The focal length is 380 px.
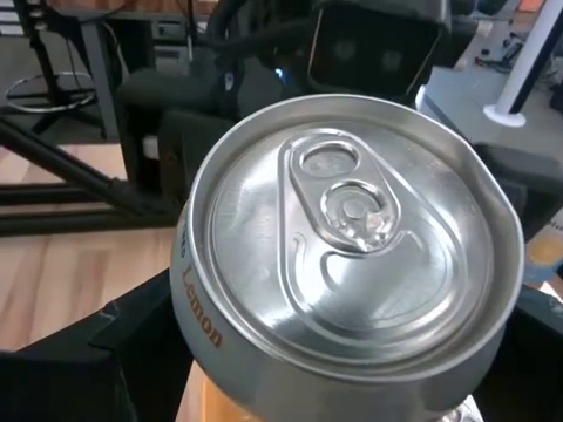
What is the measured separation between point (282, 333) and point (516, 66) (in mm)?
3314

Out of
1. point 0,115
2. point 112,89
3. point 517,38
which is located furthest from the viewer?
point 517,38

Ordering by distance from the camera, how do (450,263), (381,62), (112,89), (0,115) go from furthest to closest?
(112,89)
(0,115)
(381,62)
(450,263)

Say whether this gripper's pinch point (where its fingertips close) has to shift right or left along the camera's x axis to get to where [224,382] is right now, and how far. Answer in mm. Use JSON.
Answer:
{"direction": "left", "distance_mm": 24}

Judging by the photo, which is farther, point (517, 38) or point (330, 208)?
point (517, 38)

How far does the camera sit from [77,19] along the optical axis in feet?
3.925

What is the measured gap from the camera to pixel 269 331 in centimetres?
6.0

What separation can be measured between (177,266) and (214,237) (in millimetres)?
11

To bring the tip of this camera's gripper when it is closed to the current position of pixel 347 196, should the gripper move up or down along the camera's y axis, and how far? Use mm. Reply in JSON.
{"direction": "up", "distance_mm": 21}

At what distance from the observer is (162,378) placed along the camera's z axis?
0.077m

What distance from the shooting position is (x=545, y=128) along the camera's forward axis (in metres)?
2.677

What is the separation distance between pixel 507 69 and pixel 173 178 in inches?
161.80

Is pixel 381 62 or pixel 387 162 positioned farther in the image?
pixel 381 62

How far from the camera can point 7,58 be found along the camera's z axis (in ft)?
7.962

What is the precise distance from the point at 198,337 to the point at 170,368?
18 mm

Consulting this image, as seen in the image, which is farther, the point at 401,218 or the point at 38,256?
the point at 38,256

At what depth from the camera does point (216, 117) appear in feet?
0.466

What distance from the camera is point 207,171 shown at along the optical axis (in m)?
0.070

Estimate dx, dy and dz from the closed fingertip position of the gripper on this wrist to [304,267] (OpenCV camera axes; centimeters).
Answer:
(-1.0, -0.8, -4.4)

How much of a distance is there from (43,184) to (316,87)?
1.463 feet

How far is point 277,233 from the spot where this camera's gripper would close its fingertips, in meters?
0.046

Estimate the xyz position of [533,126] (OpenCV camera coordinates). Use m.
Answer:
(1.834, -0.620, 2.693)

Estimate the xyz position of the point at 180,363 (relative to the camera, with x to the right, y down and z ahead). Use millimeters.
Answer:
(-23, 34, 85)

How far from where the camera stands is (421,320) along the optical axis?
0.060 m

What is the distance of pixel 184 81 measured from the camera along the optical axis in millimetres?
152

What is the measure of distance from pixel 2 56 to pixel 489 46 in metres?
4.165

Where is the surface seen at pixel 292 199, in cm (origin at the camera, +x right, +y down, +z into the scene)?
(0.2, -0.2, 6.8)
